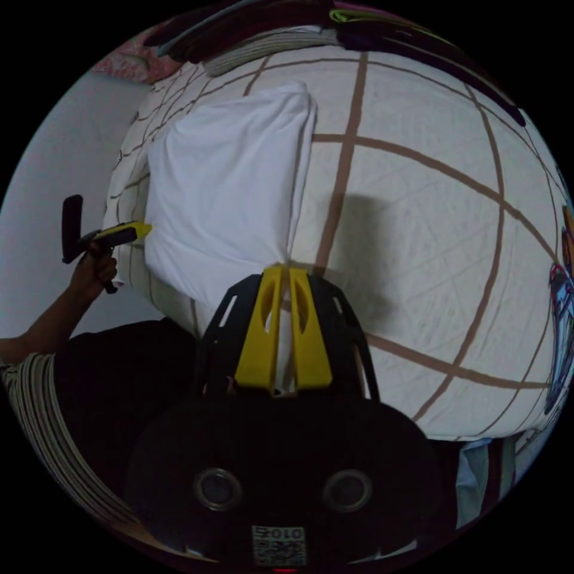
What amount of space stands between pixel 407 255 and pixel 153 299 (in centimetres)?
67.3

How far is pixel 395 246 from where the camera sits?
18.4 cm

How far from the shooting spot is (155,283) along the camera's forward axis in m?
0.428

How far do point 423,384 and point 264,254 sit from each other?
0.329 metres

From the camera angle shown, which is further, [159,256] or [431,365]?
[159,256]

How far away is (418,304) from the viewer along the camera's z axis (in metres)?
0.187

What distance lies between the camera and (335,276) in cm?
22.4

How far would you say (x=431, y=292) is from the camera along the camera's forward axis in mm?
176

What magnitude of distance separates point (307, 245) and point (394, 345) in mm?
194

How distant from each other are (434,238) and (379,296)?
109 mm

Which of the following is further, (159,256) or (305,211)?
(159,256)

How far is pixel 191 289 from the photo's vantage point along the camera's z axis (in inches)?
11.75

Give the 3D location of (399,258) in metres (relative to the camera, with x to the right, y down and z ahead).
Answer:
(0.143, -0.045, 0.186)

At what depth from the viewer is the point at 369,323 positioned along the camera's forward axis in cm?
21.9

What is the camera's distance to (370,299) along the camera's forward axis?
0.695 feet

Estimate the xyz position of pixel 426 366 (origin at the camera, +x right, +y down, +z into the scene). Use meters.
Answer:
(0.214, 0.112, 0.192)

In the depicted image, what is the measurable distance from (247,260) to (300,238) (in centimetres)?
8.5

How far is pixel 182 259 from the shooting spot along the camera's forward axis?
292 mm

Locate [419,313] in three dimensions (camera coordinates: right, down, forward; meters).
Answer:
(0.180, 0.027, 0.188)

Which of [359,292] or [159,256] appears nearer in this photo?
[359,292]

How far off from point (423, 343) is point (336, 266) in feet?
0.568
